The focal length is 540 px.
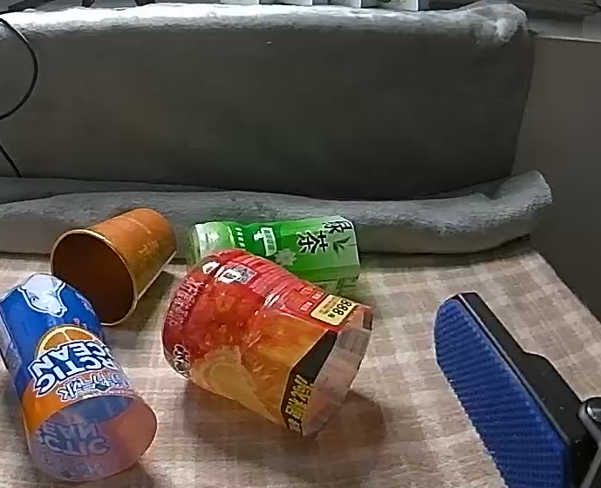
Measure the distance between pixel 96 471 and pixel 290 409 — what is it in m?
0.105

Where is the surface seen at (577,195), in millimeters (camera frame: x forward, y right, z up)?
(549, 314, 40)

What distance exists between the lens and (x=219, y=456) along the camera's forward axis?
27.8 centimetres

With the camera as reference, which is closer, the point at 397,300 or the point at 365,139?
the point at 397,300

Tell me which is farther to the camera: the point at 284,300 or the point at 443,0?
the point at 443,0

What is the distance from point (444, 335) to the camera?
0.119 metres

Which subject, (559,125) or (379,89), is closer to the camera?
(379,89)

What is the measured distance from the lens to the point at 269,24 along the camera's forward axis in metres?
0.420

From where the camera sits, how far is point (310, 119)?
1.515 feet

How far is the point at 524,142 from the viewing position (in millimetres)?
505

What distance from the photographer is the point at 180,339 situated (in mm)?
284

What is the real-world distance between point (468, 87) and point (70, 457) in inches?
17.02

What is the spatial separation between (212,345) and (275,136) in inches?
9.47

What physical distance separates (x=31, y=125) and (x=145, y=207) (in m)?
0.130

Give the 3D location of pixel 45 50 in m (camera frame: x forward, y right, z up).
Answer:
(0.396, -0.214, 0.161)

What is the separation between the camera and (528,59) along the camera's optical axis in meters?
0.460

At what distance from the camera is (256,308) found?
276 mm
